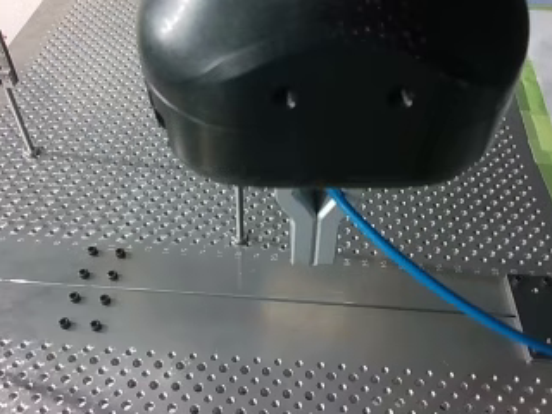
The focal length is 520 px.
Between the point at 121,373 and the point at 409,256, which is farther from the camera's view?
the point at 409,256

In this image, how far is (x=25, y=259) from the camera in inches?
22.12

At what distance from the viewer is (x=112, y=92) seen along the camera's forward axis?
0.775 metres

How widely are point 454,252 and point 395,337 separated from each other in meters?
0.136

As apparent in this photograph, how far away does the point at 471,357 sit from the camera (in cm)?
49.9

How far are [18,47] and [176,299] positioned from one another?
0.567 m

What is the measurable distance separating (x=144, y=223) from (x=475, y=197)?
0.401 meters

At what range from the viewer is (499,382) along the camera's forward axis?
1.588ft

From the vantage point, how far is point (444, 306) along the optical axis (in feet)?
1.767

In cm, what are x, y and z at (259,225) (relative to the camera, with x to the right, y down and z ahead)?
(-1.9, 2.1, 60.9)

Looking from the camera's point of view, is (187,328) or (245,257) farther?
(245,257)

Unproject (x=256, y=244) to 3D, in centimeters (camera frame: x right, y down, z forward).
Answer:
(-2.2, 4.2, 58.9)

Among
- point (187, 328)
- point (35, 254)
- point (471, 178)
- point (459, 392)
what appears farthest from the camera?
point (471, 178)

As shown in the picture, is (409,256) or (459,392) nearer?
(459,392)

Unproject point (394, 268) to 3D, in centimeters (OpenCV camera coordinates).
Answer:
(12.9, 6.7, 57.1)

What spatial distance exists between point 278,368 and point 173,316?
0.118 metres

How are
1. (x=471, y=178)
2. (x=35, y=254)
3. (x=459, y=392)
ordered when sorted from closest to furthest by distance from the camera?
(x=459, y=392)
(x=35, y=254)
(x=471, y=178)

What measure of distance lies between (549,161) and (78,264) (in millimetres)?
605

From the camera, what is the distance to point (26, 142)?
0.662 m

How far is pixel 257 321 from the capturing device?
520 millimetres

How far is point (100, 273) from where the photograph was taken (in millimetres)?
553

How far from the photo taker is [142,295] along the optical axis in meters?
0.536

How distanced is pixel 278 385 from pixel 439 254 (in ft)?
0.782
